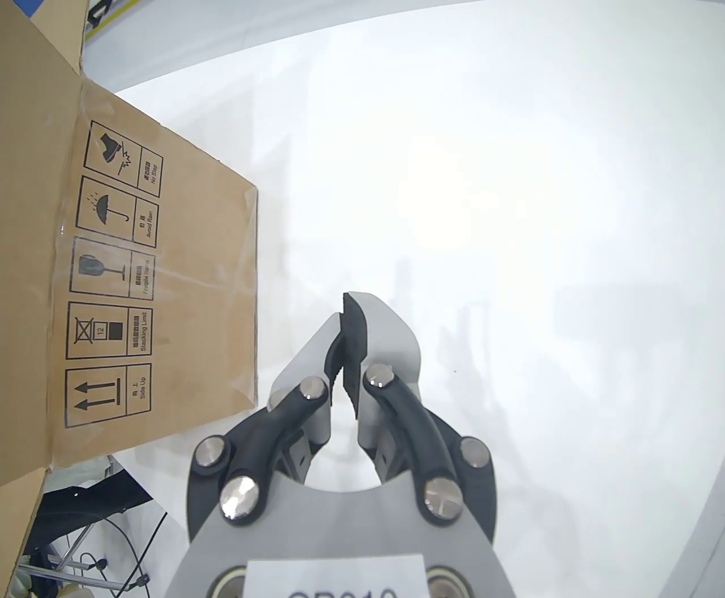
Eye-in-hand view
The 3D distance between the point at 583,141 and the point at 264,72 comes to 334 millimetres.
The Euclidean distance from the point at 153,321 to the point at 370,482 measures 206 millimetres.
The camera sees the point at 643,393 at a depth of 150 millimetres.
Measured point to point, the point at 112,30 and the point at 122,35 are 348 millimetres apart.
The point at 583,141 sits 170 millimetres from the camera.
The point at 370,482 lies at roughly 220 millimetres from the camera.
